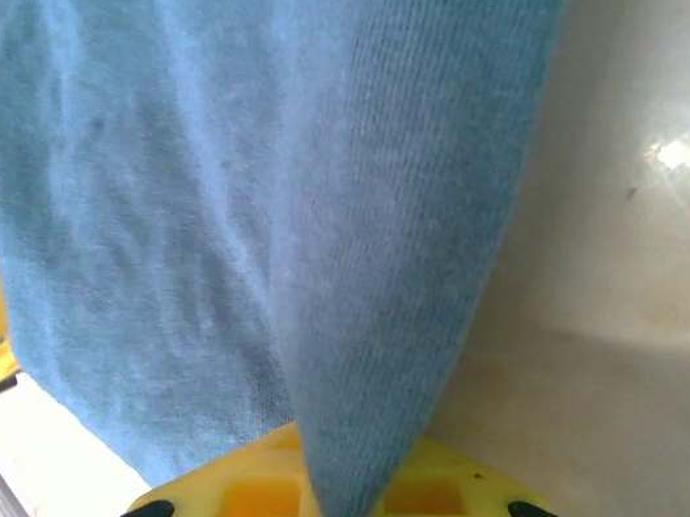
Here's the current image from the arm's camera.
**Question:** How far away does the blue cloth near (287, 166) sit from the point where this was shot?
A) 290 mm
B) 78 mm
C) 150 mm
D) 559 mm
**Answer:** B) 78 mm

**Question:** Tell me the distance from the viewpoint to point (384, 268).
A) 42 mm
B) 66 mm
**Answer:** B) 66 mm

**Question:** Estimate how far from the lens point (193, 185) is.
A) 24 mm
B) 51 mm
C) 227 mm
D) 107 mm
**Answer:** D) 107 mm

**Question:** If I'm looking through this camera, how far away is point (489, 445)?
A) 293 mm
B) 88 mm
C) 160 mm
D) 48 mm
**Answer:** B) 88 mm

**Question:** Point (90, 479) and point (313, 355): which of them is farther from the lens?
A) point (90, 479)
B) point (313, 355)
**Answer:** A) point (90, 479)

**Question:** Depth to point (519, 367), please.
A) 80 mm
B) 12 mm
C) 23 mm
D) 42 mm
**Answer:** A) 80 mm

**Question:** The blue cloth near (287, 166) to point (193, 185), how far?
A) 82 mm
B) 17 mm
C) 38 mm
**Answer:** C) 38 mm

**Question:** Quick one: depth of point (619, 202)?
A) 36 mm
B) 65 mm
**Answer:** B) 65 mm

